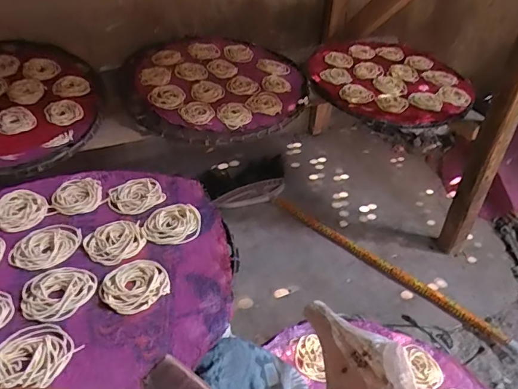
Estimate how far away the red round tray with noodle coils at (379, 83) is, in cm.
101.0
